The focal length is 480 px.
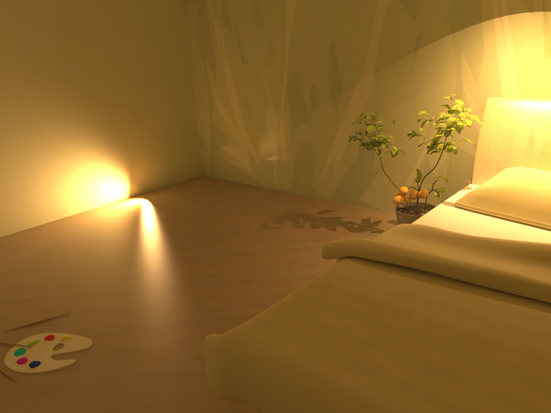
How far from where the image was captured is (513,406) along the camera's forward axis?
114 centimetres

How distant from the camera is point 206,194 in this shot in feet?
14.3

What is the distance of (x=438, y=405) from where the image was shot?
1160 mm

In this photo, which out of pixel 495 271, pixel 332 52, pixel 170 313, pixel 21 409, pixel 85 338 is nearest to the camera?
pixel 495 271

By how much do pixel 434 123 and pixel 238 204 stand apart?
1833 mm

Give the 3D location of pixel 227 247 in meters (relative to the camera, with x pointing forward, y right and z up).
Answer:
(3.19, -0.32, -0.27)

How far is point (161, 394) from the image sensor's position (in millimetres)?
1868

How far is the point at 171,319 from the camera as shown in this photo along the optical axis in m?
2.38

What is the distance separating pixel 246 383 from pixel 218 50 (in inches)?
141

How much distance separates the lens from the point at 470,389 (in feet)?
3.96

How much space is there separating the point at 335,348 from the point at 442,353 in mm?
299

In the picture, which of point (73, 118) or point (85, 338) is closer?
point (85, 338)

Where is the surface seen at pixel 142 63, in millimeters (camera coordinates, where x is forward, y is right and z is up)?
(4253, -1182, 1273)

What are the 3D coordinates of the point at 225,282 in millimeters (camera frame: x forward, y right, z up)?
(2721, -284, -434)

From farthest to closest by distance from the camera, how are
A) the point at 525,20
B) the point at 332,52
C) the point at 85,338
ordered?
the point at 332,52 > the point at 525,20 > the point at 85,338

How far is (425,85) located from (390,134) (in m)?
0.43

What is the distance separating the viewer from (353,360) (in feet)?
4.38

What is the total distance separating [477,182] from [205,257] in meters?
1.76

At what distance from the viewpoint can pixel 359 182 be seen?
3758mm

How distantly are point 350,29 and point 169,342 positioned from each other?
2497 millimetres

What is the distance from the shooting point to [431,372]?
1.27m

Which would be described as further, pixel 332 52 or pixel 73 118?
pixel 73 118

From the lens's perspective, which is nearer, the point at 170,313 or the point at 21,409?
the point at 21,409
